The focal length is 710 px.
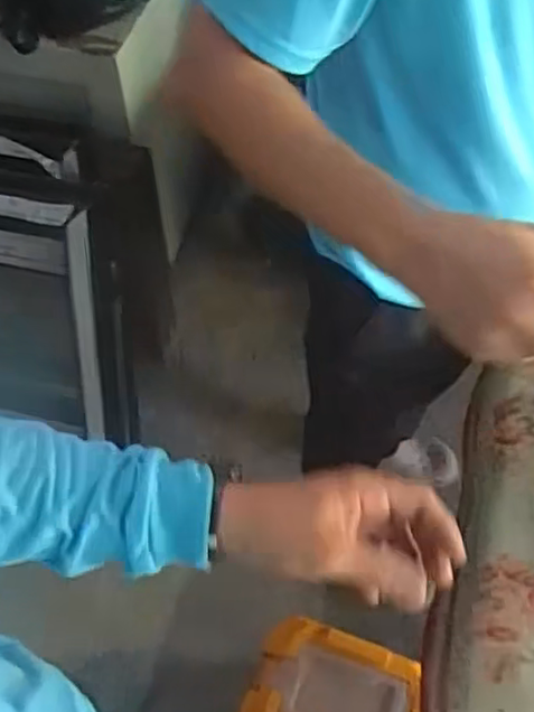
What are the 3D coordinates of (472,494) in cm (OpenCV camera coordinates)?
(23.5, 15.5, 82.0)

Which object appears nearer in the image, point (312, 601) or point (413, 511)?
point (413, 511)

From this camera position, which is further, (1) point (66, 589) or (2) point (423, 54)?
(1) point (66, 589)

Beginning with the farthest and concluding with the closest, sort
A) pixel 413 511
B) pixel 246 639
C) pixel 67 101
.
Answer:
pixel 246 639, pixel 67 101, pixel 413 511

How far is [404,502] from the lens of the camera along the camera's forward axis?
1.611 ft

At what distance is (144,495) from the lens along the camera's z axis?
19.19 inches

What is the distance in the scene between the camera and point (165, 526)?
1.593 ft

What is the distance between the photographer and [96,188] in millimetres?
1484

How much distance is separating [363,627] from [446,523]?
0.973 metres

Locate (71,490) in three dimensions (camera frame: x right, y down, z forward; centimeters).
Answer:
(-13.1, 8.9, 49.0)

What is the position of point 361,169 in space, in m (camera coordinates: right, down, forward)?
(0.064, -0.128, 0.472)

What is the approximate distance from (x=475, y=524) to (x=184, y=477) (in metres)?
0.429

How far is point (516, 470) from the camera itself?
2.591 feet

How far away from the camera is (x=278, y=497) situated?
493 mm

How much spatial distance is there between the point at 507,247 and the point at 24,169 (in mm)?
1278

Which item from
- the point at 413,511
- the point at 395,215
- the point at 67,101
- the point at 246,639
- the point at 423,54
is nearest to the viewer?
the point at 395,215

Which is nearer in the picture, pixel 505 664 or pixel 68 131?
pixel 505 664

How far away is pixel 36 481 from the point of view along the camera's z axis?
48.3 cm

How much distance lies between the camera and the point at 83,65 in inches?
48.92

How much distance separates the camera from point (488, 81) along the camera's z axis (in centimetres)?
57.9

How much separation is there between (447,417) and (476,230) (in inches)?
50.40

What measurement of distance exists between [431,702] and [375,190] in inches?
21.21

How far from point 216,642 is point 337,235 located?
1.188 meters
